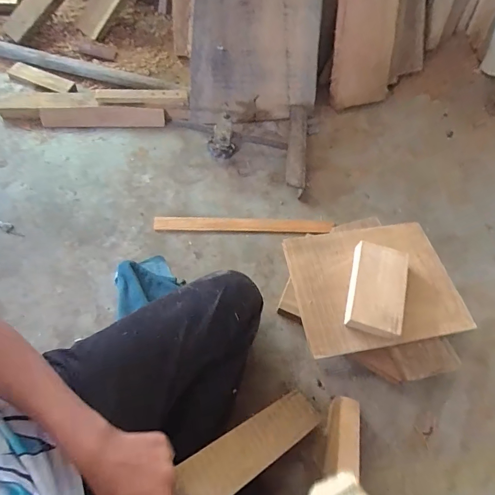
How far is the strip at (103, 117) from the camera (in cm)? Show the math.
Edges: (39, 116), (165, 116)
True size ≈ 33.9 cm
Size in the image = 165 − 39 = 126 px
Focal length ≈ 370 px
Distance from the camera = focal length × true size / size in the image = 370 × 33.9 / 126 = 99.5 cm
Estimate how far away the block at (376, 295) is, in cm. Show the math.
Edges: (384, 246), (370, 333)
True size ≈ 16.2 cm
Size in the image = √((384 − 370)² + (333 − 246)²) = 88 px
Distance from the camera = focal length × true size / size in the image = 370 × 16.2 / 88 = 68.1 cm
